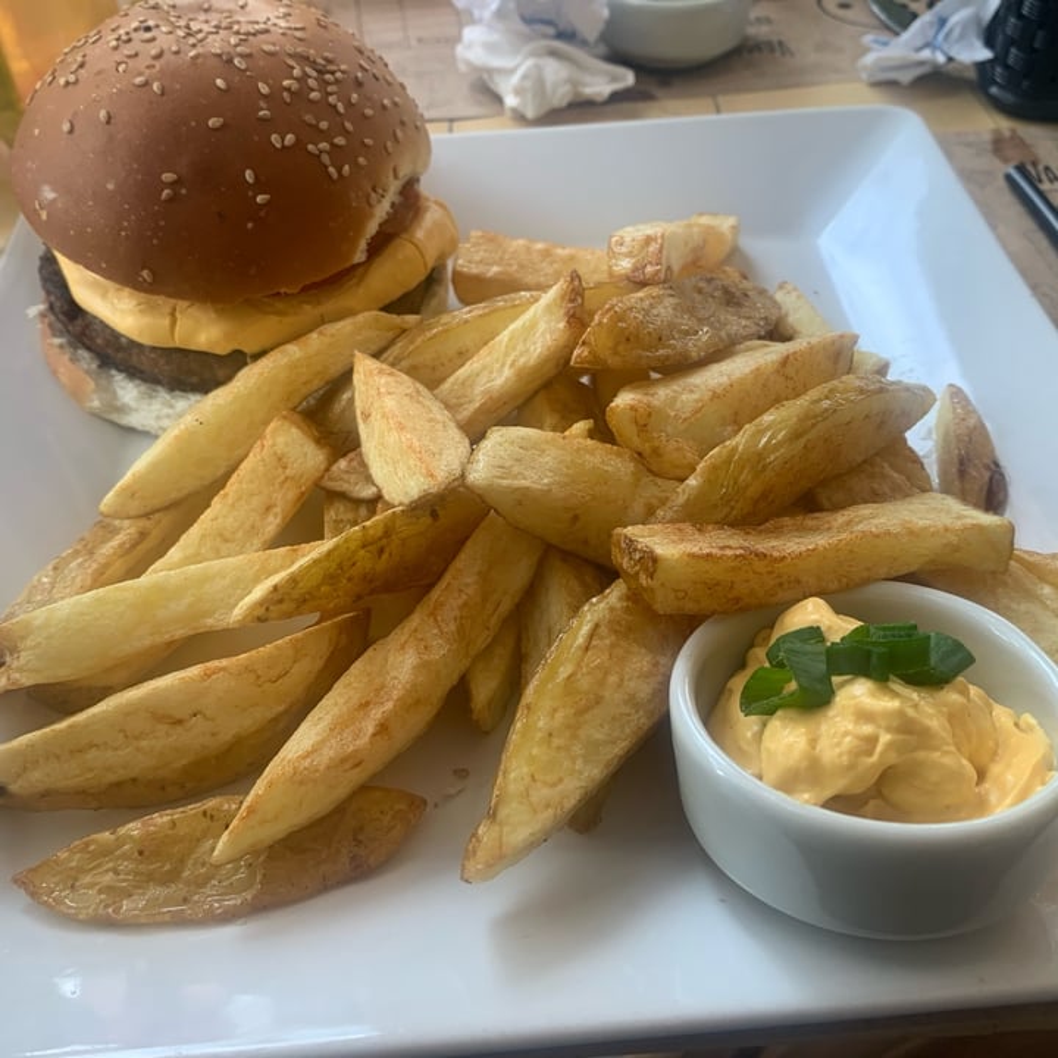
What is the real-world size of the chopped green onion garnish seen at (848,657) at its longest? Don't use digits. Four centimetres
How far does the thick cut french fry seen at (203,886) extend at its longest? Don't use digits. Eight centimetres
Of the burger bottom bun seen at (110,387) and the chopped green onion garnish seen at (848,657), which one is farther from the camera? The burger bottom bun
